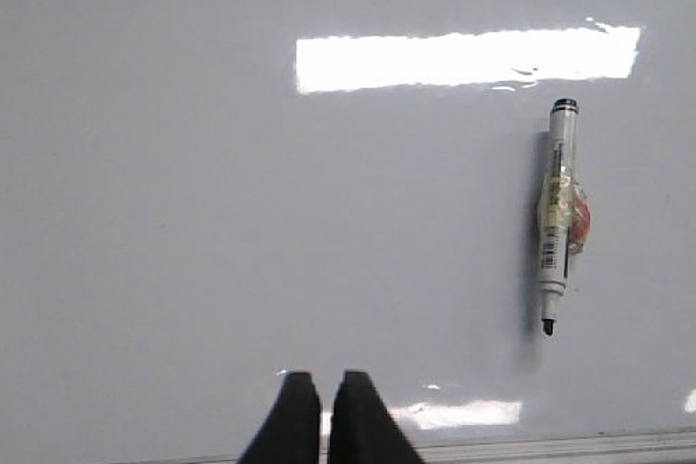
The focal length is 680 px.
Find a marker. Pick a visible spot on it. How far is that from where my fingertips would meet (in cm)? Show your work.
Where the fingertips would meet: at (325, 421), depth ≈ 11.6 cm
Marker: at (557, 197), depth ≈ 36.8 cm
Forward = object depth − fingertip depth = 36.8 − 11.6 = 25.2 cm
Right of the fingertips ≈ 12.3 cm
Down from the fingertips ≈ -4.8 cm
Straight-line distance = √(forward² + right² + down²) = √(25.2² + 12.3² + (-4.8)²) = 28.4 cm
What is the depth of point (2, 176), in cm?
37.1
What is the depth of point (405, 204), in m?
0.383
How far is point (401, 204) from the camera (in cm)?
38.3
